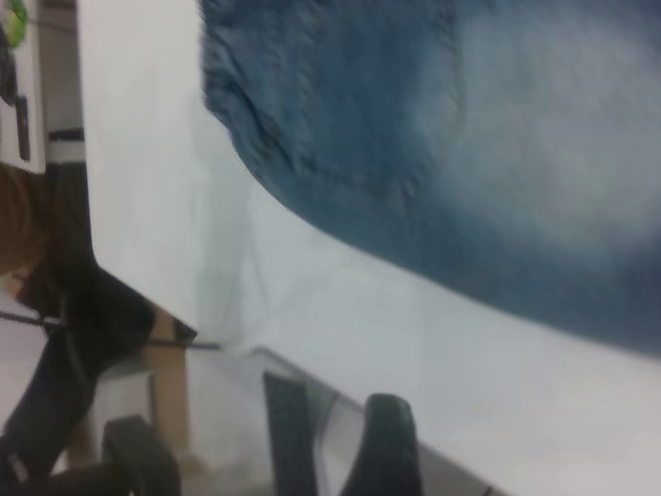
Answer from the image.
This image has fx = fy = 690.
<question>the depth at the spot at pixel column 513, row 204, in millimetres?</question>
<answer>Roughly 290 mm from the viewpoint.</answer>
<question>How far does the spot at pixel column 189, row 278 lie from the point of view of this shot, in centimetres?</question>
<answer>58.3 cm from the camera.</answer>
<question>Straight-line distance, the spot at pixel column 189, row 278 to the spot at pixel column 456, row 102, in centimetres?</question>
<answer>Just about 33.6 cm.</answer>
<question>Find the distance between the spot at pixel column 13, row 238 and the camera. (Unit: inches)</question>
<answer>Looks like 63.5 in.</answer>
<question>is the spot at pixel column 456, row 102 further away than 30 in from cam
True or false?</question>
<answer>false</answer>
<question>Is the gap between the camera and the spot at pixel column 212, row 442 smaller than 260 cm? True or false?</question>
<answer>true</answer>
